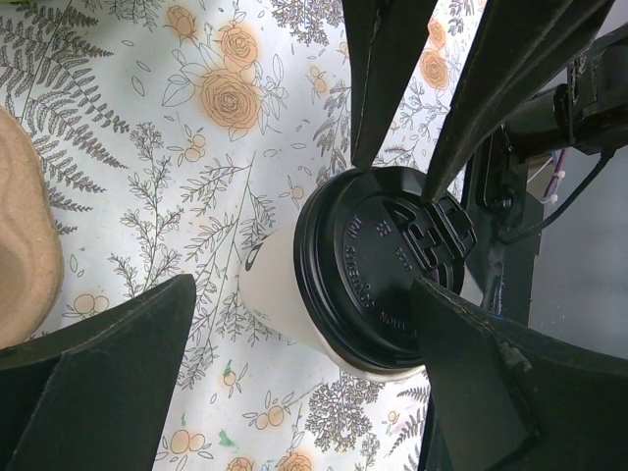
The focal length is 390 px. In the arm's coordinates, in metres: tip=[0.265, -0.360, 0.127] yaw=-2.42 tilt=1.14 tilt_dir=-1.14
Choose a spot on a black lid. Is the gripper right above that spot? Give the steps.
Black lid: at (367, 237)
Where the gripper would land: (302, 285)
Offset right in the image ~ 0.021 m
Offset up in the image ~ 0.018 m
Image right, in the arm's axes = (cos(yaw), sin(yaw)) = (cos(-2.42), sin(-2.42)) = (-0.751, -0.661)
Image up, in the arm's axes = (-sin(yaw), cos(yaw)) = (0.661, -0.751)
Move = offset right * image right + offset up * image up = 0.021 * (-0.751, -0.661) + 0.018 * (0.661, -0.751) = (-0.004, -0.027) m
Target = tip + move = (0.265, -0.360) + (-0.004, -0.027) = (0.261, -0.387) m
Length of the move = sqrt((-0.004)**2 + (-0.027)**2) = 0.027 m
Lined up (within 0.02 m)? 0.027 >= 0.02, so no
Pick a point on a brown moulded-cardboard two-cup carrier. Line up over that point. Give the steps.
Brown moulded-cardboard two-cup carrier: at (31, 259)
Where the gripper would land: (302, 285)
Offset right in the image ~ -0.090 m
Offset up in the image ~ 0.008 m
Image right, in the arm's axes = (cos(yaw), sin(yaw)) = (cos(-2.42), sin(-2.42)) = (-0.751, -0.661)
Image up, in the arm's axes = (-sin(yaw), cos(yaw)) = (0.661, -0.751)
Move = offset right * image right + offset up * image up = -0.090 * (-0.751, -0.661) + 0.008 * (0.661, -0.751) = (0.073, 0.053) m
Target = tip + move = (0.265, -0.360) + (0.073, 0.053) = (0.338, -0.307) m
Length of the move = sqrt(0.073**2 + 0.053**2) = 0.090 m
Lined up to begin with (within 0.02 m)? 0.090 >= 0.02, so no
